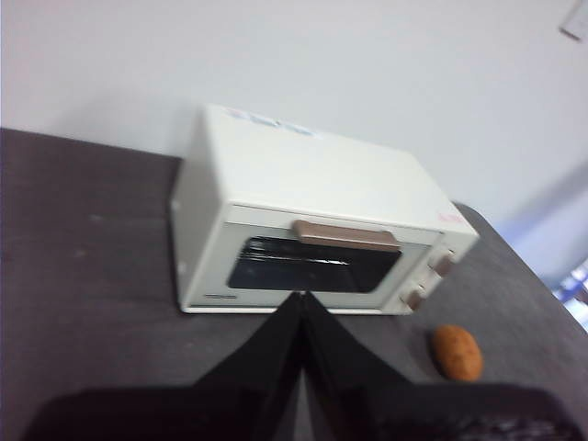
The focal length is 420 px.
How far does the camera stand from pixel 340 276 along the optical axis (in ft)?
1.778

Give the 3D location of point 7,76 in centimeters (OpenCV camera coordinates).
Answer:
(-42.5, -21.0, 60.4)

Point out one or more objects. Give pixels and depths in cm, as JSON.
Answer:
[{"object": "oven", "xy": [313, 234], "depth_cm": 43.1}, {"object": "potato", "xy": [457, 352], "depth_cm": 60.3}]

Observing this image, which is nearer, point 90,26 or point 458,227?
point 458,227

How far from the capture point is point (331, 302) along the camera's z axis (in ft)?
1.910

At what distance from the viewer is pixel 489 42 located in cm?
82.5

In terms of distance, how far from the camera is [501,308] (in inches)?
32.67

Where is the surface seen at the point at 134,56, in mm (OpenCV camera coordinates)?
(-255, -252, 642)

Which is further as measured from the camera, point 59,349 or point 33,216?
point 33,216

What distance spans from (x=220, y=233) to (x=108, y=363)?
0.183m

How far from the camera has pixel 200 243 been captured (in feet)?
1.472

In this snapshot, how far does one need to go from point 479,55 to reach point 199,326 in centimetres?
74.1

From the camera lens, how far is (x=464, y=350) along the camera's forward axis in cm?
60.4

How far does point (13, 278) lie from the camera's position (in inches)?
18.58

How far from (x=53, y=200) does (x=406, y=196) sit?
48.4 centimetres

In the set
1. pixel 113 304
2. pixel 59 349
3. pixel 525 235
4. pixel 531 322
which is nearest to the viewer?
pixel 59 349

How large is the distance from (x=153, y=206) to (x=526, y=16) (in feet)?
2.561

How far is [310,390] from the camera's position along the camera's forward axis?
0.107 m
